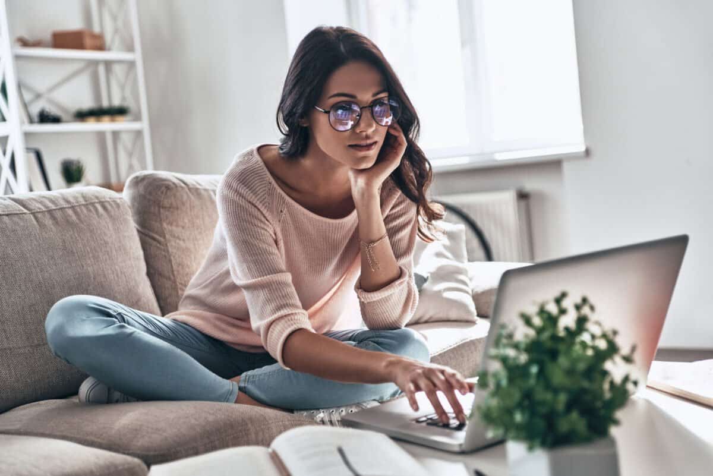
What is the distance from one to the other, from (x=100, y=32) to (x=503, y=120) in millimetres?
2647

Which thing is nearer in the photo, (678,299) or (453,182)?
(678,299)

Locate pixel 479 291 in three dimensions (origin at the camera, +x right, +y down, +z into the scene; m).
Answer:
(0.38, 0.16, 2.47)

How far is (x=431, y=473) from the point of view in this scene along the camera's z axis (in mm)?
899

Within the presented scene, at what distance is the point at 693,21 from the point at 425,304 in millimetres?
1801

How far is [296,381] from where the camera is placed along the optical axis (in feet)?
4.93

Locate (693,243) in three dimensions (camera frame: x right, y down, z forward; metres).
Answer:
(1.39, 0.02, 3.34)

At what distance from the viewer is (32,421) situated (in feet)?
4.85

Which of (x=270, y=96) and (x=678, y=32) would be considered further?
(x=270, y=96)

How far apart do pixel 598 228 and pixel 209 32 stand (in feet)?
9.04

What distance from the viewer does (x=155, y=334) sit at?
66.2 inches

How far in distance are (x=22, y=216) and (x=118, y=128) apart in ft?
10.5

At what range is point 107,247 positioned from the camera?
1.87 meters

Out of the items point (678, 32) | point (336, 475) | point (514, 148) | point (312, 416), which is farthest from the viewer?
point (514, 148)

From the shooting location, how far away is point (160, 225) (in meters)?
2.04

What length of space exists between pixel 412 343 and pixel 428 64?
2933mm

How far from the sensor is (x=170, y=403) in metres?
1.40

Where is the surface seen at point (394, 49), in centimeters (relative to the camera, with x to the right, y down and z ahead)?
(21, -105, 450)

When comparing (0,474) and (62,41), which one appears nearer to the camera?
(0,474)

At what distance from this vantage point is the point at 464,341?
214 centimetres

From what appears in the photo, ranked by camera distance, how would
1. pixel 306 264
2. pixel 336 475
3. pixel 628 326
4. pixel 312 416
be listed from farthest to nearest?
pixel 306 264 → pixel 312 416 → pixel 628 326 → pixel 336 475

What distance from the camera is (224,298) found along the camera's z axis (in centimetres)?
178

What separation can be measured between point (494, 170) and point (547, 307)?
320 centimetres
